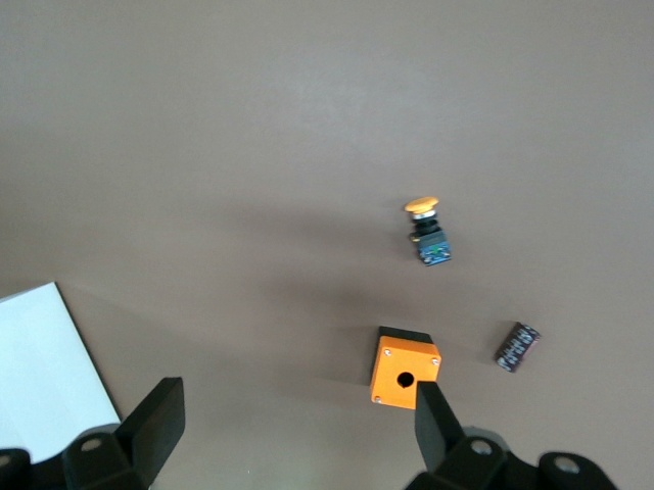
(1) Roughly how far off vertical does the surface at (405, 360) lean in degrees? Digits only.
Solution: 88
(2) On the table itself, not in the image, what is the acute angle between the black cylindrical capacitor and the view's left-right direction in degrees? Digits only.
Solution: 60
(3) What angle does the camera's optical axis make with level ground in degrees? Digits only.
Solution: 77
